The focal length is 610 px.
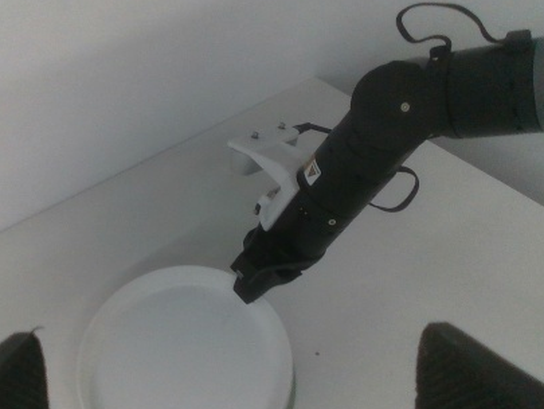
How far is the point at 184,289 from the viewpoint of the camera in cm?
63.2

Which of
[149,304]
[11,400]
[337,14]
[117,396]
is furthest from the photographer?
[337,14]

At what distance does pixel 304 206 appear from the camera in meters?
0.480

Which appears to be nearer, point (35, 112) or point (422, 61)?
point (422, 61)

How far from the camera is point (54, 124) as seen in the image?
64.4cm

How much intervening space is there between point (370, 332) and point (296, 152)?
0.211m

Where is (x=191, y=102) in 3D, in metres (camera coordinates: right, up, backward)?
(-0.104, 0.131, -0.782)

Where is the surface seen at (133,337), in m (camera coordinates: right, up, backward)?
(-0.136, -0.130, -0.586)

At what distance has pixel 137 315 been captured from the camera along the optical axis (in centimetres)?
60.5

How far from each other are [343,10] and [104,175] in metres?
0.426

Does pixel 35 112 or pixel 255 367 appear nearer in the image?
pixel 255 367

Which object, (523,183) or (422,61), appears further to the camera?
(523,183)

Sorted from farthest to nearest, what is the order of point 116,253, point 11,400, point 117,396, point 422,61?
point 116,253 → point 117,396 → point 422,61 → point 11,400

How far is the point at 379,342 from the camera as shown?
0.603 metres

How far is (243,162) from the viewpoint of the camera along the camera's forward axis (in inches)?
20.05

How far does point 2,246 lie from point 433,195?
514mm

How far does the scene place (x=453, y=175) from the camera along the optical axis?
0.796 metres

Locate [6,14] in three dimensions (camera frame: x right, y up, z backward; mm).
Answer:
(-239, 172, -536)

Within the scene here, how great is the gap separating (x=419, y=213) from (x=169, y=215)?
297mm

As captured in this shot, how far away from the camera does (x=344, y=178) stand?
1.477 feet

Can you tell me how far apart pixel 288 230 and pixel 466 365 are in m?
0.400

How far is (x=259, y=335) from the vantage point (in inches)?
23.14

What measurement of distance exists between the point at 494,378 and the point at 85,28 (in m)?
0.592
